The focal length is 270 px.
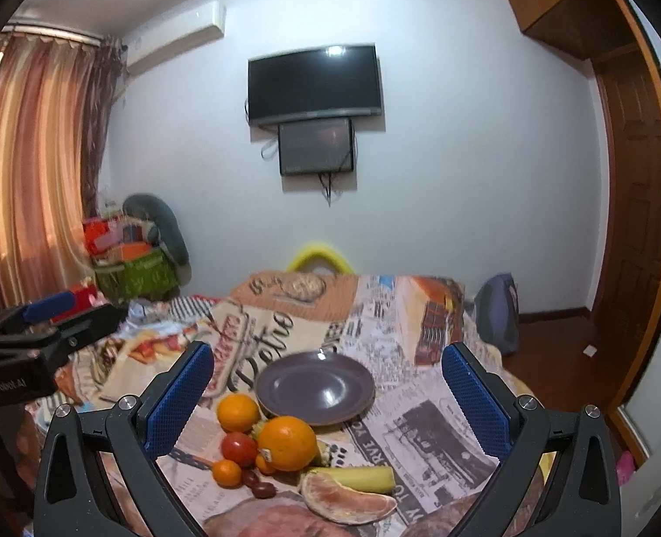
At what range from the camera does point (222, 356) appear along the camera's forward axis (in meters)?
0.51

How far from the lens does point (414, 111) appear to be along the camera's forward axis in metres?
1.25

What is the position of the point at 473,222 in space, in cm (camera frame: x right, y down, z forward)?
(81.8, -26.4, 138.5)

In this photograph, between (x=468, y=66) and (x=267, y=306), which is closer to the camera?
(x=267, y=306)

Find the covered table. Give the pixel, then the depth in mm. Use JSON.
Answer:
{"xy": [422, 312], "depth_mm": 611}

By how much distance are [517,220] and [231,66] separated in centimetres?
199.5

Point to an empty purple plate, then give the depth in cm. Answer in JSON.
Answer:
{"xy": [316, 388], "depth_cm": 42.3}

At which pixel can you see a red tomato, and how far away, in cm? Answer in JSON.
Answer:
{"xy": [239, 449], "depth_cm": 26.4}

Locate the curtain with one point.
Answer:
(33, 164)

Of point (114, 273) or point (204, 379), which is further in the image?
point (114, 273)

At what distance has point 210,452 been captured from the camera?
0.28 meters

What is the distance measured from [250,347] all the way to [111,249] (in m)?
1.33

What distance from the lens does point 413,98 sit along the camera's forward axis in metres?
1.22

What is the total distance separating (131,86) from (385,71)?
74.86 inches

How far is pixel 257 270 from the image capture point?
1.63 m

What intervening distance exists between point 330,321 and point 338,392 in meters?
0.25

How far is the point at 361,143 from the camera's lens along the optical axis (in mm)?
1342

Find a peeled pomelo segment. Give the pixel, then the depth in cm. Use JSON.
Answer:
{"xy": [347, 500], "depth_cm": 20.7}

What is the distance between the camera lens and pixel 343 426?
341 millimetres

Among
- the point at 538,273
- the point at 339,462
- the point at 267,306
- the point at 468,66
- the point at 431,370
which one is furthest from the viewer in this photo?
the point at 538,273

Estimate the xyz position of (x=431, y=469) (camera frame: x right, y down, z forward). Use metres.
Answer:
(0.129, 0.253, 0.254)

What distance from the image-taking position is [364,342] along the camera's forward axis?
1.836 feet
